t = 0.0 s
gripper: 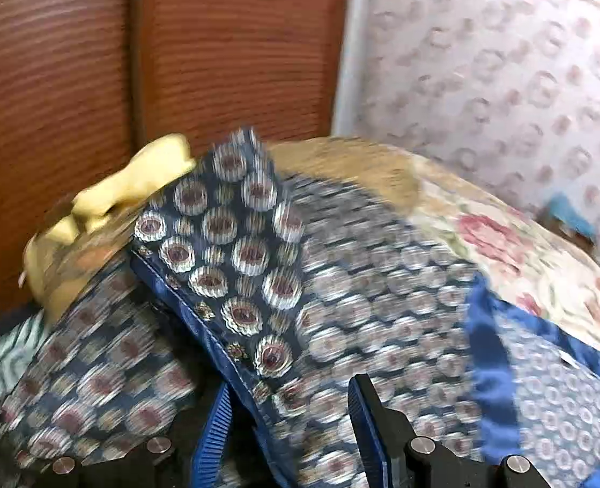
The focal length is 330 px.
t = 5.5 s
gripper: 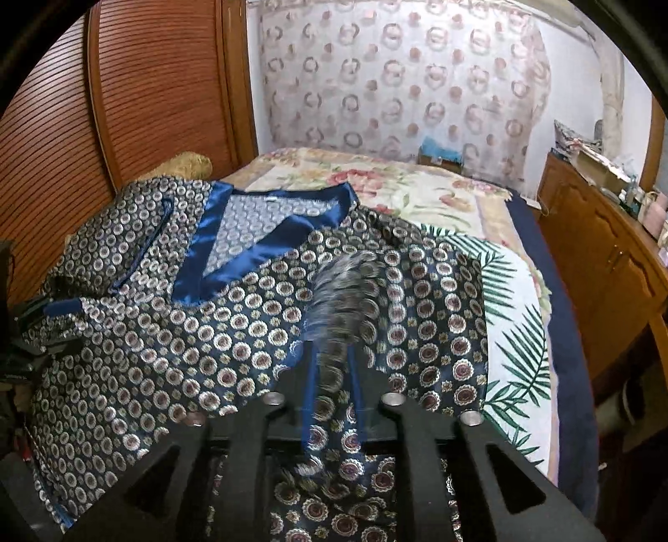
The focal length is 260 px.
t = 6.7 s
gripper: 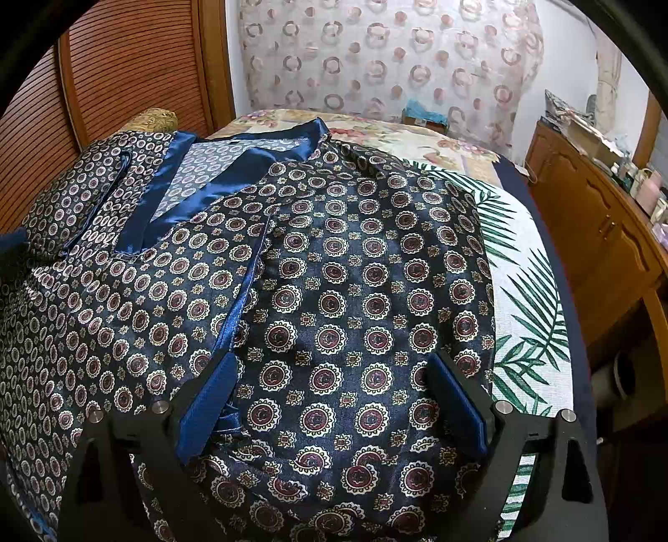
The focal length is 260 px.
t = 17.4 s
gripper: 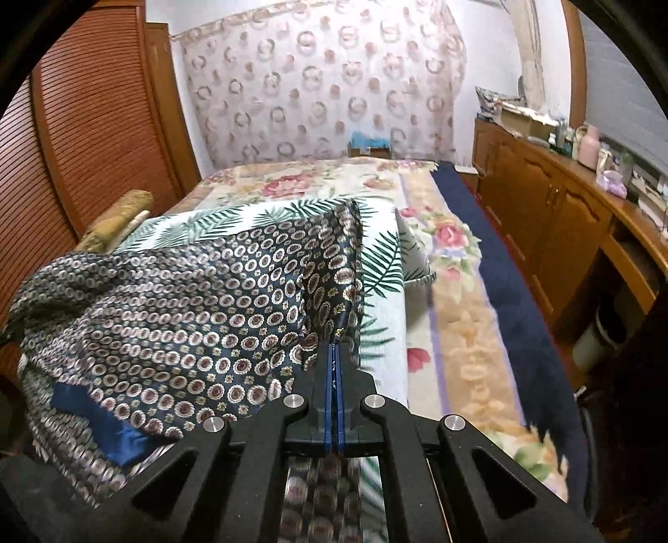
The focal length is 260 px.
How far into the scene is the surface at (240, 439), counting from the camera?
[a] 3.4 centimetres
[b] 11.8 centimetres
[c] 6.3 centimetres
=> [c]
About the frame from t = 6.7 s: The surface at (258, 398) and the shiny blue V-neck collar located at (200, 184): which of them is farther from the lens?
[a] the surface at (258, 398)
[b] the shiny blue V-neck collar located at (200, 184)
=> [b]
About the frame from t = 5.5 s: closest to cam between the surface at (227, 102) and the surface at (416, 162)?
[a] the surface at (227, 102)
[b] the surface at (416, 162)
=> [a]
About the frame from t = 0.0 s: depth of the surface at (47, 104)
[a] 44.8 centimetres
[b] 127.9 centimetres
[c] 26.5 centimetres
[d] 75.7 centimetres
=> [a]
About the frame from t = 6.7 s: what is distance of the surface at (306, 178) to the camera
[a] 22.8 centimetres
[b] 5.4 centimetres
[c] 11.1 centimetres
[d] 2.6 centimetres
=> [a]
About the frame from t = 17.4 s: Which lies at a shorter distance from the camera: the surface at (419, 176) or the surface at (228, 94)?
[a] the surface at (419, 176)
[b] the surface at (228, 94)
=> [a]
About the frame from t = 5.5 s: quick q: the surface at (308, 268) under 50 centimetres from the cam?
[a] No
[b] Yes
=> [b]
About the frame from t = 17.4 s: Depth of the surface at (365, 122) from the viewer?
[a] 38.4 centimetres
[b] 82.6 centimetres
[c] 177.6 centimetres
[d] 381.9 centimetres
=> [c]
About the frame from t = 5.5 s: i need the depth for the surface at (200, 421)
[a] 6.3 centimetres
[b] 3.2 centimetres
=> [a]
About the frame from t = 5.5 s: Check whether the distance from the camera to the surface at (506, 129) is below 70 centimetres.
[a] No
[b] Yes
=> [a]
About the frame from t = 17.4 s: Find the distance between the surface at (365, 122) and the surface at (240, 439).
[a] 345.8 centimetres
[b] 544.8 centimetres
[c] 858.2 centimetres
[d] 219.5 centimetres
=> [d]
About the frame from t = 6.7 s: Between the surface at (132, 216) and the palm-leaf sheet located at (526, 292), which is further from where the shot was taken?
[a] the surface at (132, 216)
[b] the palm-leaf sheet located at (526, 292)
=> [a]
